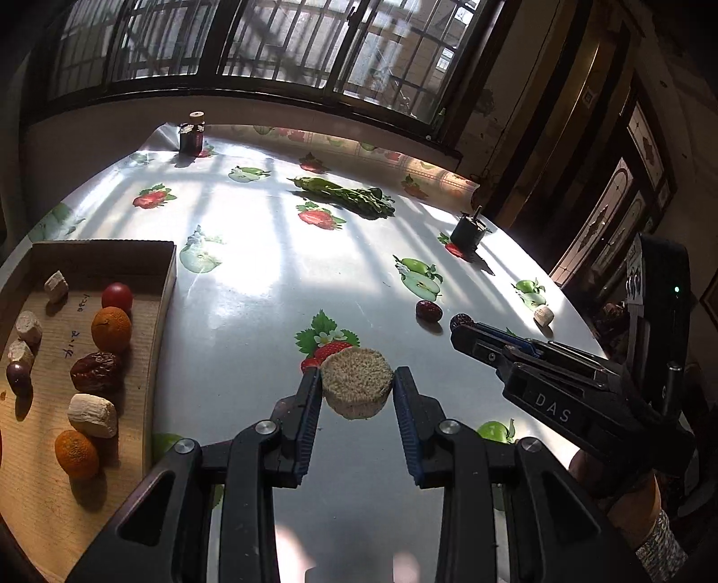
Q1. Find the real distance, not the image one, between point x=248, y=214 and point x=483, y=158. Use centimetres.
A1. 146.6 cm

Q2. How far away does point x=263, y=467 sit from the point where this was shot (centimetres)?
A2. 6.6 cm

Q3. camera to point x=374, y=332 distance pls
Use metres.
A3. 0.267 m

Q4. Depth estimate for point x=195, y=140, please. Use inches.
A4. 17.8 in

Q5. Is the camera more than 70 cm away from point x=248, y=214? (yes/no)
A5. no

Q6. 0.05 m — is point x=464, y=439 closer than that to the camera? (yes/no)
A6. no

